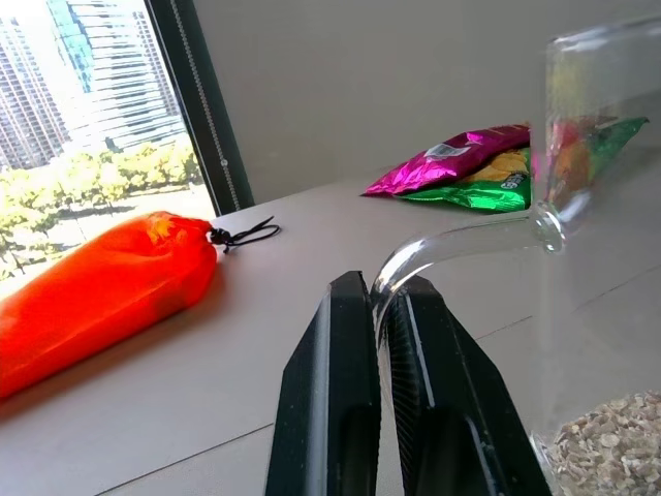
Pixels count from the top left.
Operator: For this image, determine the depth of the surface at x=132, y=98. [millimeters] No need to be exact.
Robot: Around 1007 millimeters.
Operator: Which is the more faraway one, the surface at x=116, y=318 or the surface at x=156, y=192?
Robot: The surface at x=156, y=192.
Operator: How far back from the lens is the surface at x=472, y=172 in millimeters? No need to be exact.
Robot: Around 366 millimeters.
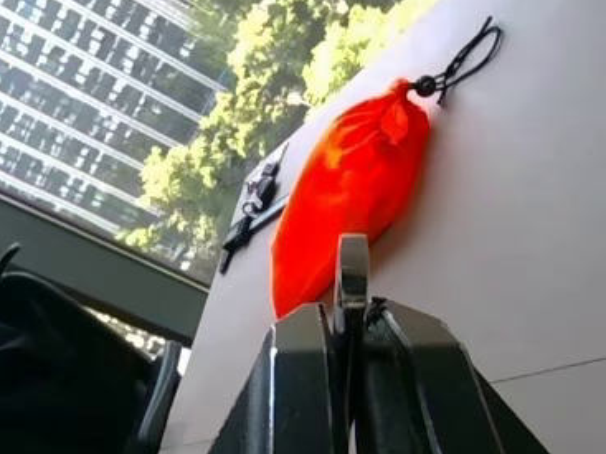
Operator: For this image, determine the depth of the surface at x=283, y=233. [millimeters] No need to be exact.
Robot: Around 563 millimeters.
Operator: Which is the more faraway one, the surface at x=230, y=284 or the surface at x=506, y=156?
Robot: The surface at x=230, y=284.
Operator: How far back from the lens is the surface at x=98, y=331 in millimeters? No need to be exact.
Robot: Around 1041 millimeters.
